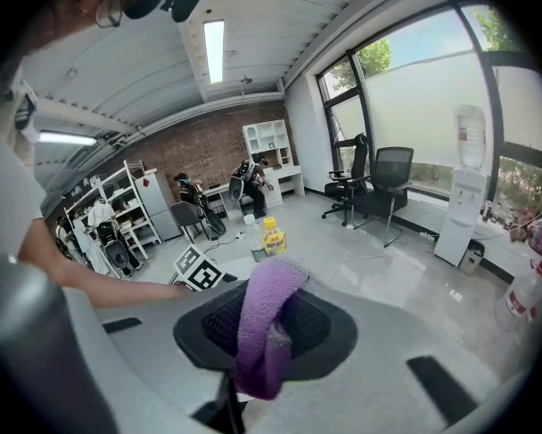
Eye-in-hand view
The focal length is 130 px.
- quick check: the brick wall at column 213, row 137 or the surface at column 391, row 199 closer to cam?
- The surface at column 391, row 199
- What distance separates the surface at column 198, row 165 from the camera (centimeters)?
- 290.7 cm
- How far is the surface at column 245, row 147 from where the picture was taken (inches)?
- 121.0 in
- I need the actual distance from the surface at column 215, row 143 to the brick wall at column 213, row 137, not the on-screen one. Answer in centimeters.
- 13.9 cm
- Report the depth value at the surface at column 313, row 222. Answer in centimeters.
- 207.7 cm
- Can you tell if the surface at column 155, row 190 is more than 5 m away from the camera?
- No
